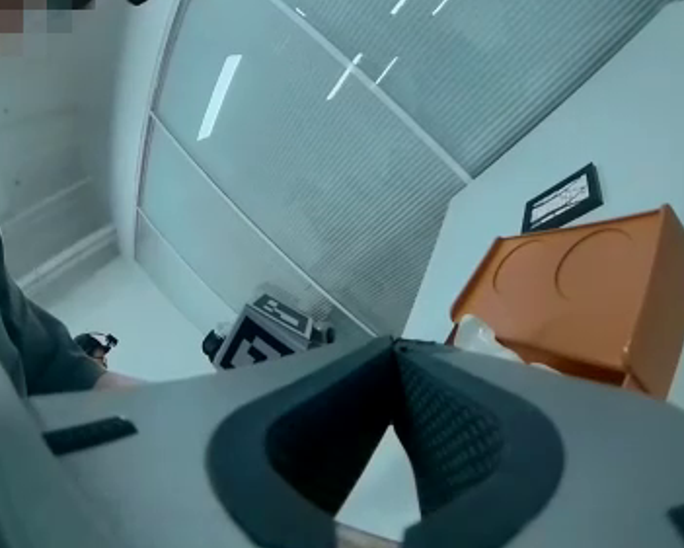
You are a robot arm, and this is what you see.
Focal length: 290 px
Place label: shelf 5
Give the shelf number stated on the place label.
Shelf 5
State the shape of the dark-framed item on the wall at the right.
Rectangular
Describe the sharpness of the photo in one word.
Soft
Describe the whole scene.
A gripper with dark, textured inner surfaces fills the bottom of a tilted view of a room. Behind it are an orange container at the right, a device with a black-and-white square marker pattern, and a wall of large ribbed or frosted panels. Part of a person's sleeve shows at the left edge.
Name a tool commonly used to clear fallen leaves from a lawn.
A rake
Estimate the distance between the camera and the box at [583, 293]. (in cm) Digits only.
21
